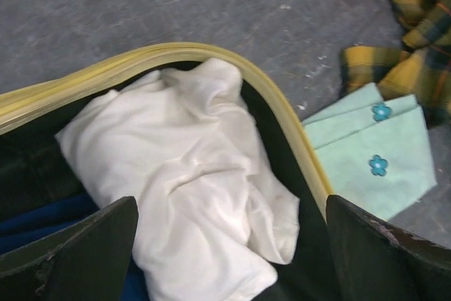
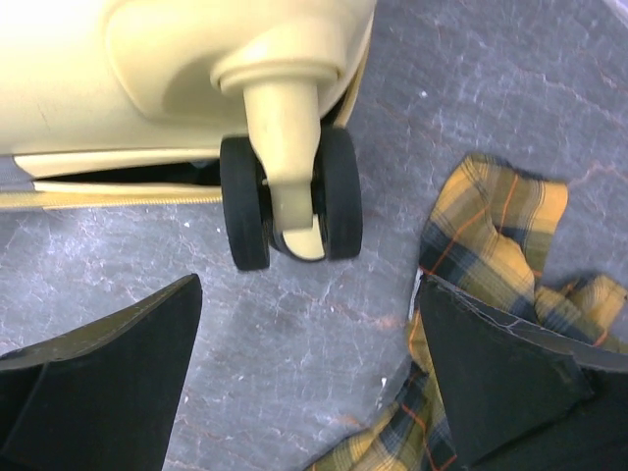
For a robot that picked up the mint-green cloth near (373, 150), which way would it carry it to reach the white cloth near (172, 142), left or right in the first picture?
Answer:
Left.
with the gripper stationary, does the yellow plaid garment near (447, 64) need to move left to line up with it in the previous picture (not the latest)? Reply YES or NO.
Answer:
YES.
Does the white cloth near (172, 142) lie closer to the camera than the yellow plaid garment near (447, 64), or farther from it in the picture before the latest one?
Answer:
Closer.
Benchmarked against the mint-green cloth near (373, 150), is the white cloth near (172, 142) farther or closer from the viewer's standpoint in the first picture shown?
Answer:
Closer.
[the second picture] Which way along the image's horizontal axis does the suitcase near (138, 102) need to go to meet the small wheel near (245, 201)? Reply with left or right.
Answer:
Right.
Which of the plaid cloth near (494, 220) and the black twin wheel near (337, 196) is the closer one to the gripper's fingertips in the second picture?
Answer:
The black twin wheel.
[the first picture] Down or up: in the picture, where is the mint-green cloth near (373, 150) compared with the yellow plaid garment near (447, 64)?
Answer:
Down.
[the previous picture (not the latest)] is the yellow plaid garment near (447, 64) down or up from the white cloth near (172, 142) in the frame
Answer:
Up.
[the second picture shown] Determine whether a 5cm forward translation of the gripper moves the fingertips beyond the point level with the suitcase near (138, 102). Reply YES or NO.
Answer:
YES.
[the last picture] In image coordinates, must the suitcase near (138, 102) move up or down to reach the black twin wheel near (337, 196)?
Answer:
Down.
